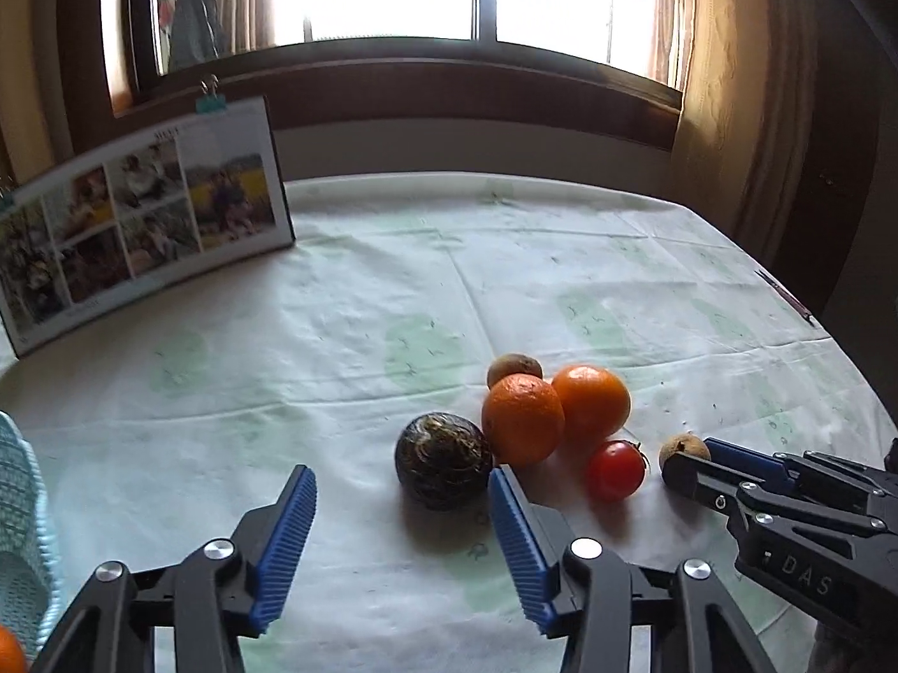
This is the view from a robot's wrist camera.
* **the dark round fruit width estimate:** 3.9 centimeters
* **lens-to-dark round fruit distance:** 15.0 centimeters
